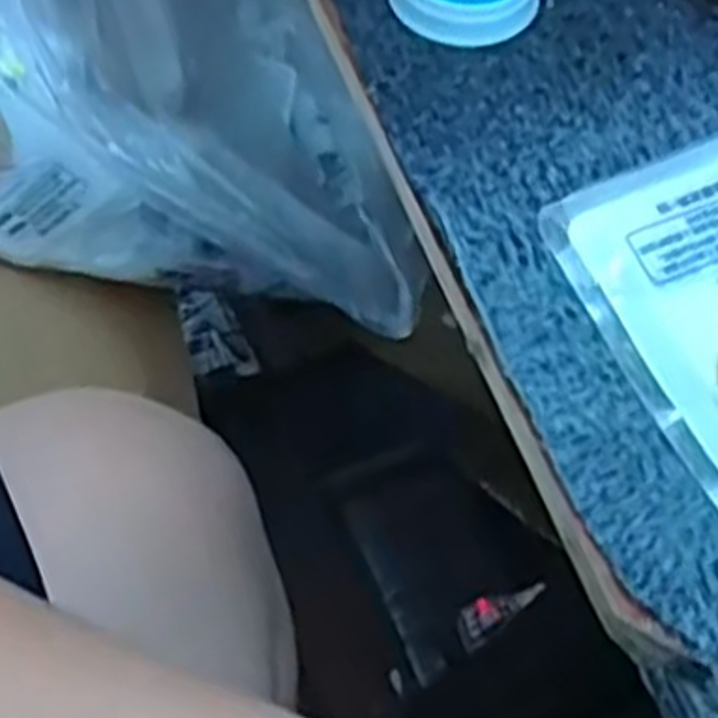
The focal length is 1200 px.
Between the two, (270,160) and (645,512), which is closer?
(645,512)

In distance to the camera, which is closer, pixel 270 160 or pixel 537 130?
pixel 537 130

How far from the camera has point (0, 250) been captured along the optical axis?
78.1cm

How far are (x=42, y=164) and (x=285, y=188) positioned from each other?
16.0 cm

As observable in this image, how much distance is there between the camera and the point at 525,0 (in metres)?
0.48

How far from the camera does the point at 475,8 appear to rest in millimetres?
479

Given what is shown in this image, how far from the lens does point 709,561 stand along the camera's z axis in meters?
0.37

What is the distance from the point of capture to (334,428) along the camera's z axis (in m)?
1.05

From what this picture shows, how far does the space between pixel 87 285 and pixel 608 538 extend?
53.4 cm

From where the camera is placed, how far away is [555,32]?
49.0 centimetres

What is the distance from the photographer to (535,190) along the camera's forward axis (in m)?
0.45

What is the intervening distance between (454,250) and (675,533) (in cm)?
12.6

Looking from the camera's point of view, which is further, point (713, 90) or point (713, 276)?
point (713, 90)

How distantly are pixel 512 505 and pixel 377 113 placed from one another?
0.57 meters

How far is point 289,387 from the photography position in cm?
111.5

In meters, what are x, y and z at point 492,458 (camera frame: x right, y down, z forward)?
(0.112, 0.083, 1.004)

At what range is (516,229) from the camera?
436 mm

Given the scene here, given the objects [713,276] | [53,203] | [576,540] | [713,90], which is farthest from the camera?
[53,203]

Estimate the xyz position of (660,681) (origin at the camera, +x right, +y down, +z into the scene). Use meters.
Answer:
(0.093, 0.100, 0.372)

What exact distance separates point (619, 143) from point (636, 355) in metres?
0.10

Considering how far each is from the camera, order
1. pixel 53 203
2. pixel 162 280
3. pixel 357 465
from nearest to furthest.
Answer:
pixel 53 203
pixel 162 280
pixel 357 465

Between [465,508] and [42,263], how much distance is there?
400mm

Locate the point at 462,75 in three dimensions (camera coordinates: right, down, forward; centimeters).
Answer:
(4.1, -11.4, 47.4)
